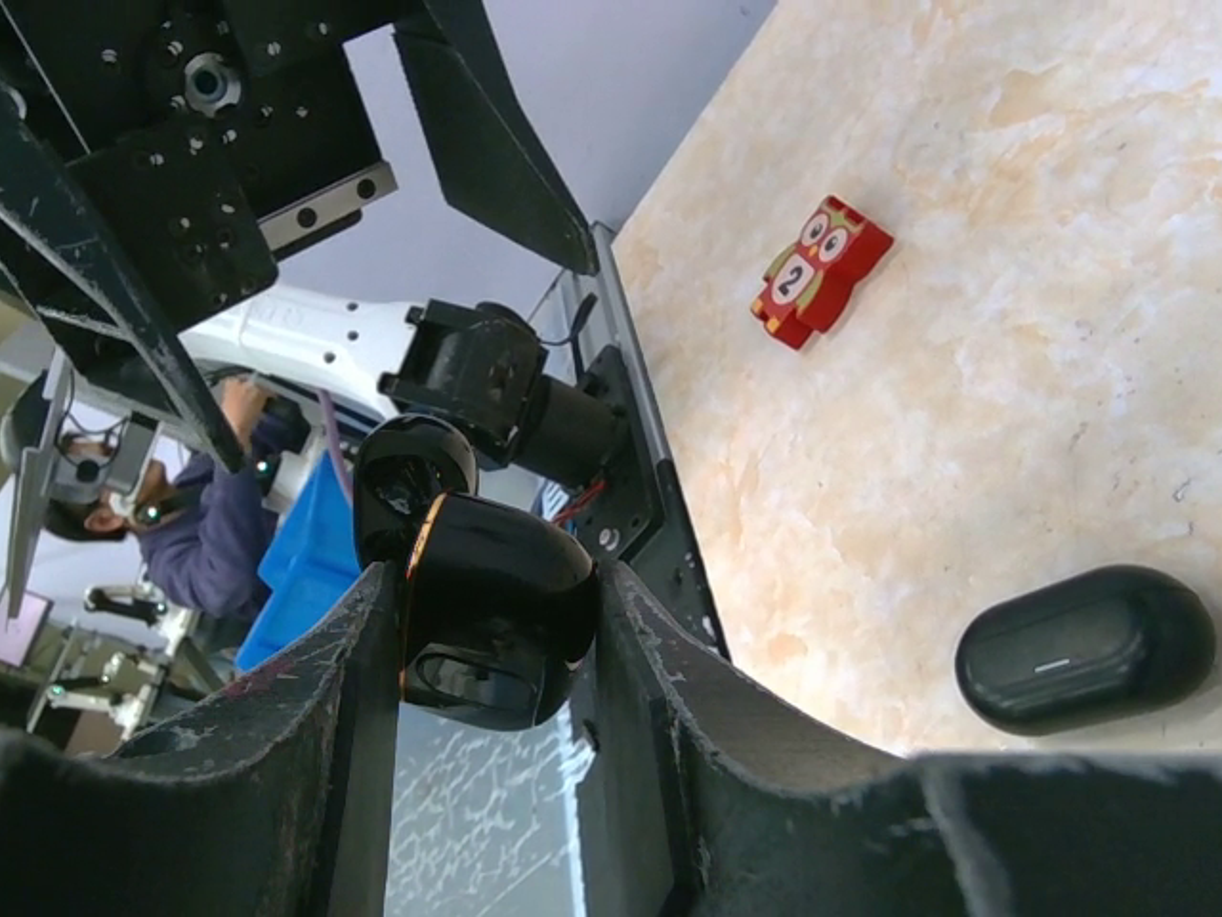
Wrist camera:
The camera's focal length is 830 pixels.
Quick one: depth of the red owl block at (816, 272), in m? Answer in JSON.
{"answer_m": 0.404}
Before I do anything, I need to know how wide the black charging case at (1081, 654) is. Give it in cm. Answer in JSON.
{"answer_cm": 3.7}
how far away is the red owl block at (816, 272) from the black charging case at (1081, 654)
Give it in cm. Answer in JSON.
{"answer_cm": 23.7}
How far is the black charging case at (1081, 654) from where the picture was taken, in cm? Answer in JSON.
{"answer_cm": 21.7}
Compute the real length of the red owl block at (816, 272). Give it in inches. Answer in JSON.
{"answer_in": 2.7}
